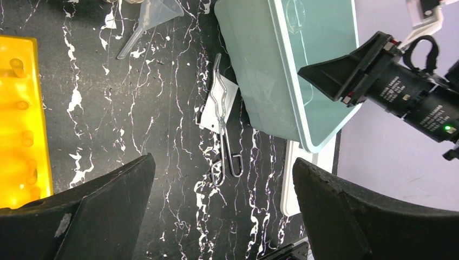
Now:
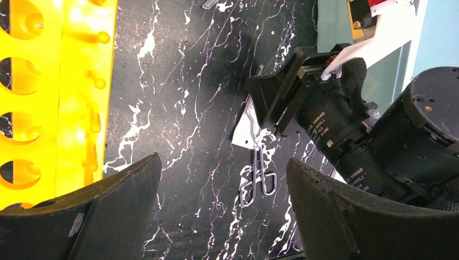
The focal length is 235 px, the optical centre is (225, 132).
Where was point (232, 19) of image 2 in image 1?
[148, 62]
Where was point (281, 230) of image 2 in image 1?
[252, 233]
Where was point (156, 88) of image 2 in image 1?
[92, 133]
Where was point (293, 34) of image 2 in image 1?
[208, 61]
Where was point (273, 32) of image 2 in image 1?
[188, 64]
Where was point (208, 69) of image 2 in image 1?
[137, 107]
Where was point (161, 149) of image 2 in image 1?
hidden
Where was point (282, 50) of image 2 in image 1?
[201, 75]
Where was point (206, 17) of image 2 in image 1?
[123, 65]
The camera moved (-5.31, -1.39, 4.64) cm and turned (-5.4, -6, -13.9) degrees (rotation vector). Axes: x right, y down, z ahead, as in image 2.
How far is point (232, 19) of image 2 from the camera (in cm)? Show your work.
In image 1: (148, 62)
Lens distortion: small
Corrected for the turn = (148, 62) rotated by (5.4, 6, 13.9) degrees = (194, 25)
Disparity in x = 194 - 232 = -38 px
Pixels from centre = 194 - 225 = -31 px
Depth = (focal length · move right - pixels from centre · move ahead) / disparity = (235 · (-5.31) - (-31) · 4.64) / (-38) = (-1247.85 - (-143.84)) / (-38) = -1104.01 / (-38) = 29.1 cm
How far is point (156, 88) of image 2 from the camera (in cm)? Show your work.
In image 1: (92, 133)
Lens distortion: small
Corrected for the turn = (92, 133) rotated by (5.4, 6, 13.9) degrees = (127, 84)
Disparity in x = 127 - 156 = -29 px
Pixels from centre = 127 - 225 = -98 px
Depth = (focal length · move right - pixels from centre · move ahead) / disparity = (235 · (-5.31) - (-98) · 4.64) / (-29) = (-1247.85 - (-454.72)) / (-29) = -793.13 / (-29) = 27.3 cm
